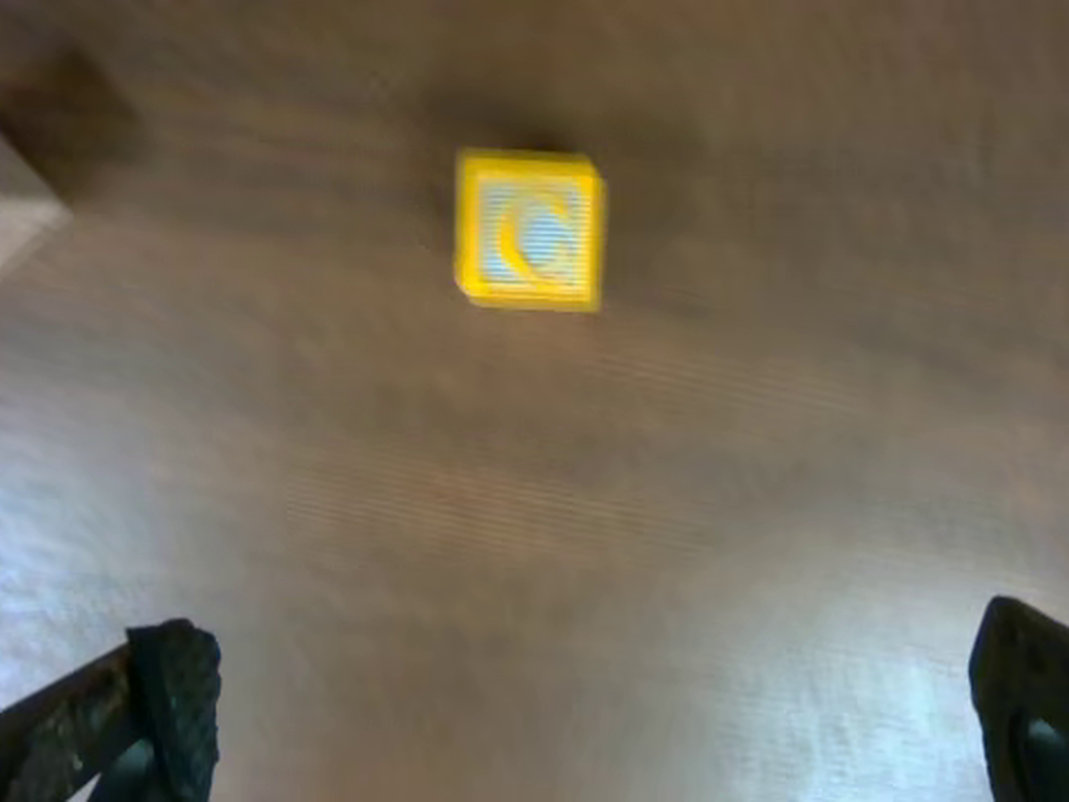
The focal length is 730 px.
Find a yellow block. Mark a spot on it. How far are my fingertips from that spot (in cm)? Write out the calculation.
Where the fingertips would meet: at (565, 658), depth ≈ 9.5 cm
Yellow block: at (531, 192), depth ≈ 16.1 cm
Ahead = object depth − fingertip depth = 16.1 − 9.5 = 6.6 cm
Right of the fingertips ≈ -0.8 cm
Down from the fingertips ≈ -8.0 cm
Straight-line distance = √(ahead² + right² + down²) = √(6.6² + (-0.8)² + (-8.0)²) = 10.4 cm
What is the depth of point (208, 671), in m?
0.09
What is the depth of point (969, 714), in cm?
22.1
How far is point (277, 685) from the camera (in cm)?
21.4
